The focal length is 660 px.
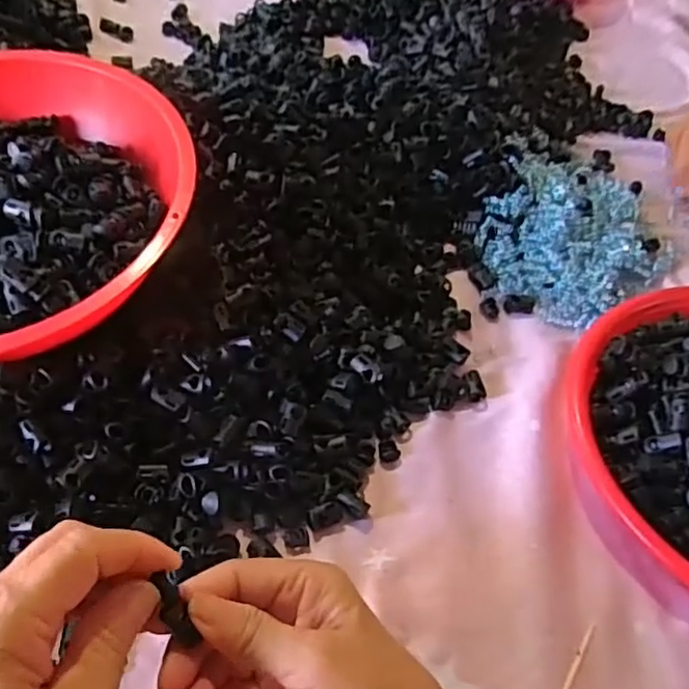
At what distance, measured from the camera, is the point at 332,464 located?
0.383 meters

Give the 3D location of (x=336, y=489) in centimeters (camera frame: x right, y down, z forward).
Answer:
(-0.5, 8.4, 37.0)

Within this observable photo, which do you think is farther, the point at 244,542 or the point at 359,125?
the point at 359,125

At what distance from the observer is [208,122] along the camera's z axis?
467mm

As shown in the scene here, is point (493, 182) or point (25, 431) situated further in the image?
point (493, 182)

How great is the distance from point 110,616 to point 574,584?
0.844 feet

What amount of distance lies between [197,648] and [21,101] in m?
0.396

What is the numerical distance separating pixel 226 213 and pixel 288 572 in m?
0.258

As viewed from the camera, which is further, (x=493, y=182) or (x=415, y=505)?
(x=493, y=182)

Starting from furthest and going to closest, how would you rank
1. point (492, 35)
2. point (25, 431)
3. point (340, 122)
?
point (492, 35)
point (340, 122)
point (25, 431)

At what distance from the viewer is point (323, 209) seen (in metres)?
0.473

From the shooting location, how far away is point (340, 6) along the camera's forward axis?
0.740m

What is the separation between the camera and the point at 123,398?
35.9cm

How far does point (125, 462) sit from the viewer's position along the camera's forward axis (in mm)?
346

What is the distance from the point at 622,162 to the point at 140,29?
482 millimetres

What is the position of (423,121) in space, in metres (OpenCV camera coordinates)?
(0.059, -0.170, 0.559)

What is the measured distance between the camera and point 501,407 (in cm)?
44.2

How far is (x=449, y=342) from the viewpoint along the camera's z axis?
458 mm

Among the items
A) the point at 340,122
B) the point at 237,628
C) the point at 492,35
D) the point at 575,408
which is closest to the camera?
the point at 237,628

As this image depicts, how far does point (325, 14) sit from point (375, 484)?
540 millimetres

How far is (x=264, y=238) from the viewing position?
44.7cm

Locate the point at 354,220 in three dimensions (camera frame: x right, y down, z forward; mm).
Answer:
(5, -83, 477)

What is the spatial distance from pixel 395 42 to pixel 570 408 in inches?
18.03
